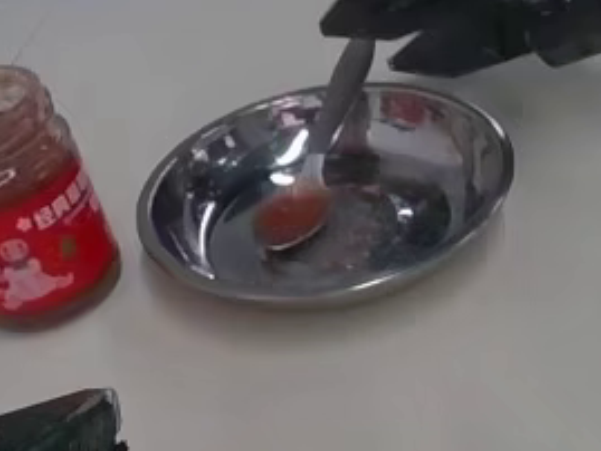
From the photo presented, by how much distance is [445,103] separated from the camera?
351 mm

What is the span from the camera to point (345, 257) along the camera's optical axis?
32.1 cm

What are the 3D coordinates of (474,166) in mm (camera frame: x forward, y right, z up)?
(331, 64, 21)

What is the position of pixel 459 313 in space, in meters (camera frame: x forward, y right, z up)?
(0.293, 0.053, -0.030)

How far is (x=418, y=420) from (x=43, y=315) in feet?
0.468

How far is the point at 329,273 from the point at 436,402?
72mm

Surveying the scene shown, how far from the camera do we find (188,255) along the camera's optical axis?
32.1 cm

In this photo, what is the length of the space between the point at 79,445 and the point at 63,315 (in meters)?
0.245

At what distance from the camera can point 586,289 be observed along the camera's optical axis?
0.291 m

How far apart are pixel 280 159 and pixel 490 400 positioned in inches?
5.92

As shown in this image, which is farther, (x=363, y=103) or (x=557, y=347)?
(x=363, y=103)

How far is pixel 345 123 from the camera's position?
1.218ft

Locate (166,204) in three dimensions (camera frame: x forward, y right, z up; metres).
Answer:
(0.344, -0.051, 0.007)

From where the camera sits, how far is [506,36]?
13.61 inches

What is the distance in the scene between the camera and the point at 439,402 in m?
0.261

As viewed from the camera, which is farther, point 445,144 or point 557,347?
point 445,144

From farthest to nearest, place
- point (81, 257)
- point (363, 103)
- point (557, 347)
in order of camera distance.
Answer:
point (363, 103) → point (81, 257) → point (557, 347)

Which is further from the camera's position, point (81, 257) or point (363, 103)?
point (363, 103)

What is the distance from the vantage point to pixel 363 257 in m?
0.319

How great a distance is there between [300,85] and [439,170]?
0.125 meters

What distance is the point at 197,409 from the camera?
0.916 feet

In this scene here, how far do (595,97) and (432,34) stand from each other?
0.280 ft

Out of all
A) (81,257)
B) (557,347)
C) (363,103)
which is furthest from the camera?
(363,103)
